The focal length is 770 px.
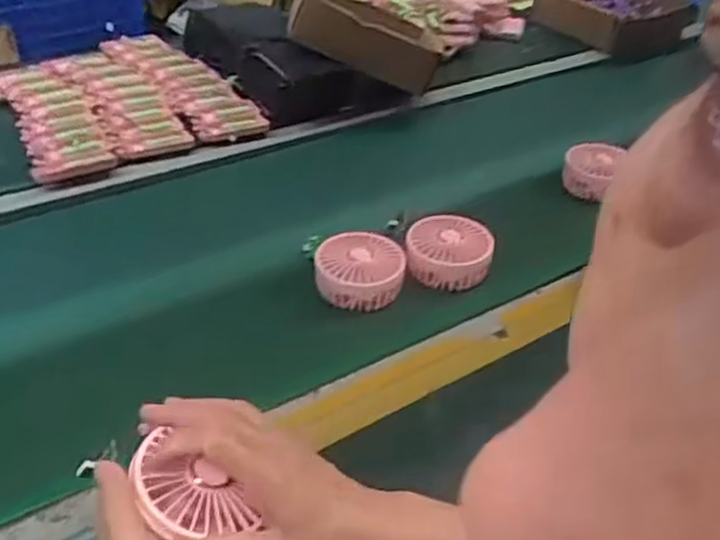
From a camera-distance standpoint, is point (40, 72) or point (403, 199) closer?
point (403, 199)

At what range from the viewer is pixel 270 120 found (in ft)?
3.40

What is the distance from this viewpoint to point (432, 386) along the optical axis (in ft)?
2.17

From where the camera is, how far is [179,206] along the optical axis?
36.72 inches

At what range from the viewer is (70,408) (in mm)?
718

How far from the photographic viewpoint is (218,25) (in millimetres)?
1206

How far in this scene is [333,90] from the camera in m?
1.07

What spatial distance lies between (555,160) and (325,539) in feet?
2.64

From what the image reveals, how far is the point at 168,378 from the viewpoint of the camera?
734 mm

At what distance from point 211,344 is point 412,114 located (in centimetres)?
50.1

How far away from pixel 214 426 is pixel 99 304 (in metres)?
0.33

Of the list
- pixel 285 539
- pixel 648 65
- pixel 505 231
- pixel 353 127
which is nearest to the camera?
pixel 285 539

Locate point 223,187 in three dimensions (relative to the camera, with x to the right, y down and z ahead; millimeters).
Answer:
(-168, -102, 949)

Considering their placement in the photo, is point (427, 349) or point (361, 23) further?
point (361, 23)

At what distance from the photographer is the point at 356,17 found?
105.2 centimetres

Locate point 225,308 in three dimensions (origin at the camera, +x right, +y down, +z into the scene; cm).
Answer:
(-13.0, 3.7, 74.0)

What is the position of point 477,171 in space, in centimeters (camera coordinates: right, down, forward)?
(15.8, -13.2, 103.2)

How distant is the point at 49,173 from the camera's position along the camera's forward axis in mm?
891

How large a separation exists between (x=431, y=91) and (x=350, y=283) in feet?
1.70

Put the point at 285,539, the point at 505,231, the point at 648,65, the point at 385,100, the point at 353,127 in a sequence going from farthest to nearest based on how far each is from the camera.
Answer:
the point at 648,65 → the point at 385,100 → the point at 353,127 → the point at 505,231 → the point at 285,539

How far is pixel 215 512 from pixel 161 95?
30.24 inches

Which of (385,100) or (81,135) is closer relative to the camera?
(81,135)

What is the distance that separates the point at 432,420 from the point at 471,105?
64.8 cm
